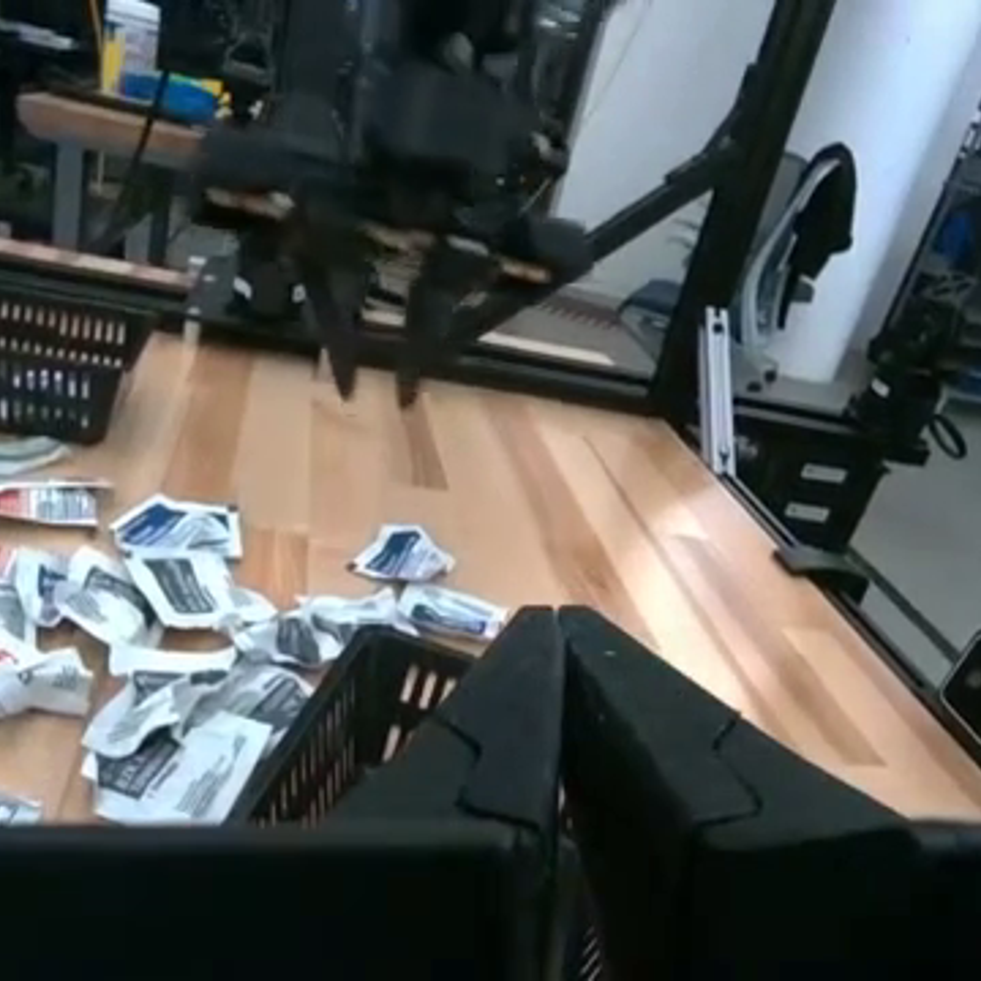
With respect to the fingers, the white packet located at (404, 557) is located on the left.
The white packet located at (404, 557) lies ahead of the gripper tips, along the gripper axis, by thirteen inches.
